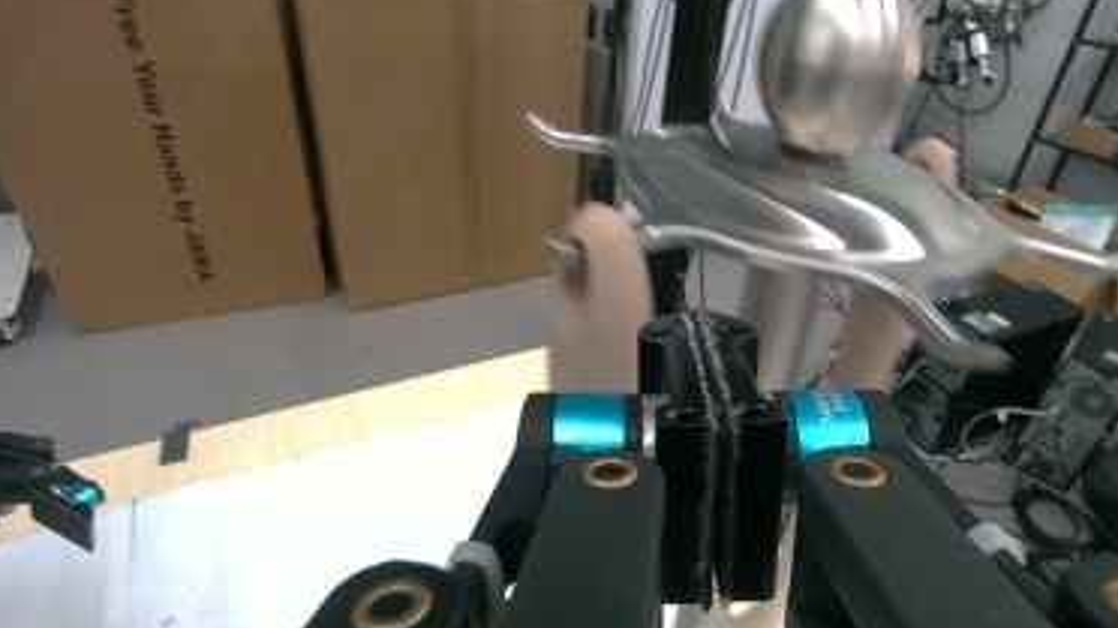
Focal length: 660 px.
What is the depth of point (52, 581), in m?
0.47
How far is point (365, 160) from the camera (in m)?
1.71
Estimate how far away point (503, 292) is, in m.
2.09
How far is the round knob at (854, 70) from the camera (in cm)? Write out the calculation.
True span ≈ 3.1 cm
Opposite edges: (758, 70), (915, 70)
Span in the image = 915 − 758 = 157 px
Depth = focal length × true span / span in the image = 660 × 3.1 / 157 = 13.0 cm
